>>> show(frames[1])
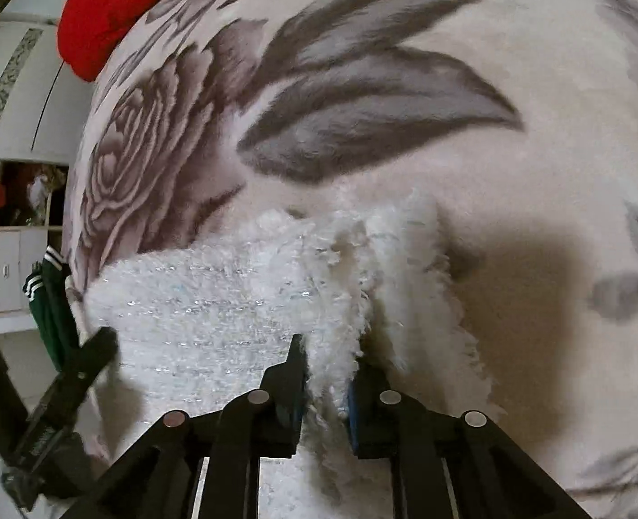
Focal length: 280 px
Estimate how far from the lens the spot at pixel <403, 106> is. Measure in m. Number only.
0.162
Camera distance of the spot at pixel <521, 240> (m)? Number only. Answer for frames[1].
0.128
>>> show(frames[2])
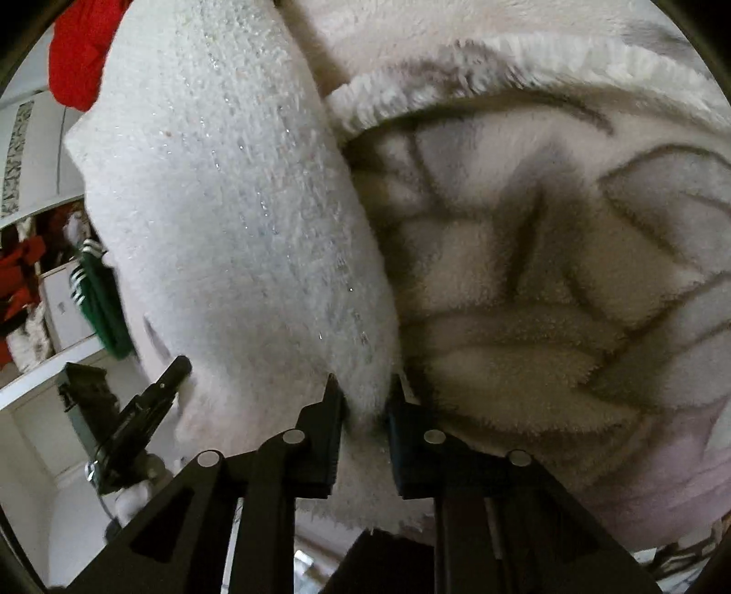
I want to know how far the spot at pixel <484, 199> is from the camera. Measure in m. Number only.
0.092
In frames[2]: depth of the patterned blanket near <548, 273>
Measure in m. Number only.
0.091
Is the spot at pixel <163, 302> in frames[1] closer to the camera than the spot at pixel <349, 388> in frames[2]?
no
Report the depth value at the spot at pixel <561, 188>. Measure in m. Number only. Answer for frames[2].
0.076
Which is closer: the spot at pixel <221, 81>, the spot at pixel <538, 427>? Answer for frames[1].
spot at pixel <538, 427>
